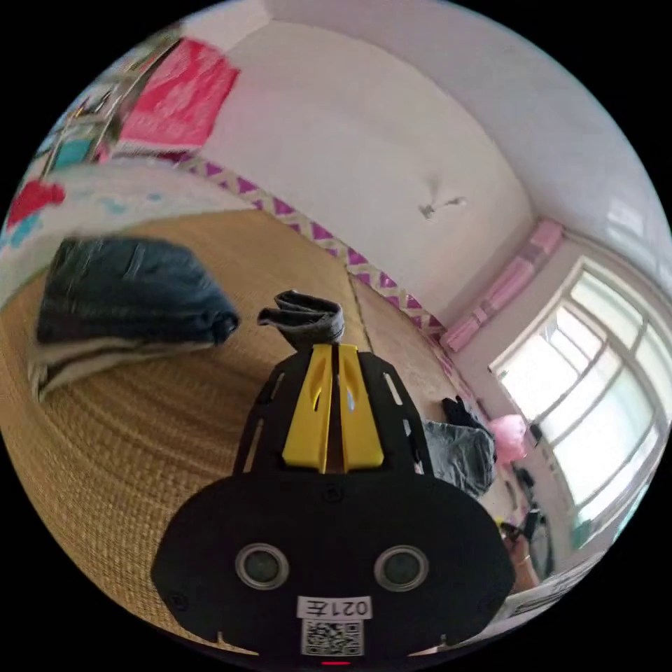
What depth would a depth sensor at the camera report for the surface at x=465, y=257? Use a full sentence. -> From the lens, the surface at x=465, y=257 is about 1.70 m away.
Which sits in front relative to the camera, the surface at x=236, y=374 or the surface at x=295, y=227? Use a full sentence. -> Weighing the surface at x=236, y=374 against the surface at x=295, y=227 for camera distance, the nearer is the surface at x=236, y=374.
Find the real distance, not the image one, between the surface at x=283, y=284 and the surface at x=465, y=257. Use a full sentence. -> The 3D distance between the surface at x=283, y=284 and the surface at x=465, y=257 comes to 1.95 m.
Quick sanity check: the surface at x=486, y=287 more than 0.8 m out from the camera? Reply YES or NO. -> YES.
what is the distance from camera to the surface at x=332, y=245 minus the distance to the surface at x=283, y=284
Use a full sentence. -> Taking the surface at x=283, y=284 as the reference, the surface at x=332, y=245 is farther away by 0.91 m.
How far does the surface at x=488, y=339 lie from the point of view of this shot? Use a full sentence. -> The surface at x=488, y=339 lies at roughly 1.68 m from the camera.
